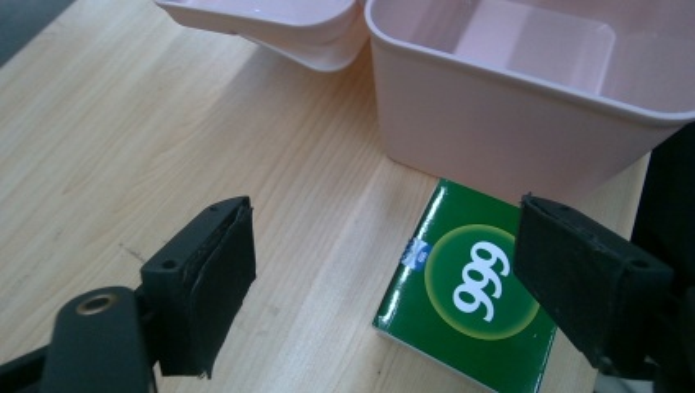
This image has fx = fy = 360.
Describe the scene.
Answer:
A green box with white 999 lettering lies on a light wood-grain table, partly hidden by the right jaw of a black gripper. Pale pink plastic containers stand behind it along the top of the picture.
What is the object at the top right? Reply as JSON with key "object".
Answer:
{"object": "pink plastic container"}
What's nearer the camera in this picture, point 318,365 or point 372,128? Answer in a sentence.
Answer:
Point 318,365 is nearer.
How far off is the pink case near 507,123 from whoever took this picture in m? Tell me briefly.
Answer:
0.188 m, roughly.
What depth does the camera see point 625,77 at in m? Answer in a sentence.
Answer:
I'd estimate 0.272 m.
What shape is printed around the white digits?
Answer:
A circle
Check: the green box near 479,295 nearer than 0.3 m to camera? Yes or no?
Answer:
Yes
